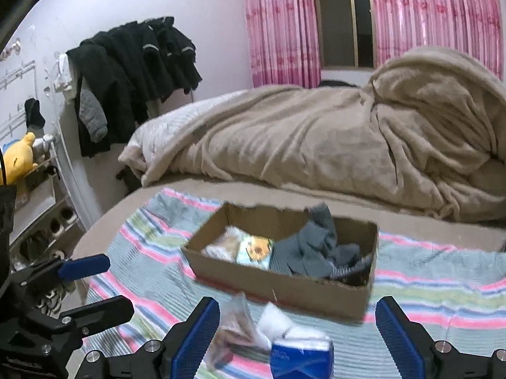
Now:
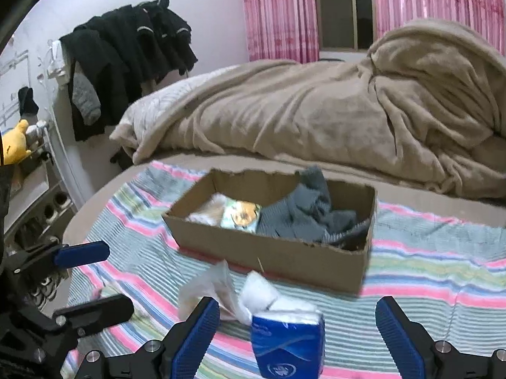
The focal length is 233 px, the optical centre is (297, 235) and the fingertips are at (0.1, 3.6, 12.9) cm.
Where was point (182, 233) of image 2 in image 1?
[200, 266]
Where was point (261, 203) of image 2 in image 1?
[273, 238]
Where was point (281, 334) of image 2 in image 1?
[297, 358]
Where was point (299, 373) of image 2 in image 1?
out of view
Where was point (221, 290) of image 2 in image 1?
[242, 321]
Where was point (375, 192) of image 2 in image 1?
[377, 228]
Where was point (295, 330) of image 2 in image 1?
[309, 355]
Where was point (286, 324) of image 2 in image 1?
[302, 351]
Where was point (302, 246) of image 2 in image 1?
[313, 283]
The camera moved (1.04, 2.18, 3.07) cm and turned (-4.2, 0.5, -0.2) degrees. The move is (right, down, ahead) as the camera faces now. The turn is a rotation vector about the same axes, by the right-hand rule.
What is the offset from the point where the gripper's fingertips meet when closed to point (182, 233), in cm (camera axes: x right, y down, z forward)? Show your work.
Match in image 1: (200, 266)
Lens distortion: too large to triangulate
Depth ≈ 27.7 cm
Right of the camera ≈ -15.0 cm
Down from the camera ≈ -0.2 cm
From the fingertips = (right, down, depth) - fingertips = (-15.0, -0.2, 27.7) - (0.1, 3.6, 12.9) = (-15.1, -3.8, 14.8) cm
Would closing now pinch that exact spot? no
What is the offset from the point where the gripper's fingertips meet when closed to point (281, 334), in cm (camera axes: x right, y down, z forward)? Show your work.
Match in image 1: (297, 358)
Lens distortion: large, but it has little effect on this depth
Without the rotation = (297, 358) rotated by (4.2, -0.5, 0.2) degrees = (295, 337)
Shift in x = 295 - 281 = 14 px
Pixels from centre = 295 - 297 = -2 px
Depth = (focal length * move right - pixels from centre * move ahead) / shift = (233 * 1.04 - (-2) * 3.07) / 14 = (242.32 - (-6.14)) / 14 = 248.46 / 14 = 17.7 cm
Right of the camera ≈ -1.2 cm
Down from the camera ≈ 8.1 cm
From the fingertips = (right, down, depth) - fingertips = (-1.2, 8.1, 17.7) - (0.1, 3.6, 12.9) = (-1.3, 4.5, 4.8) cm
Would closing now pinch that exact spot? no
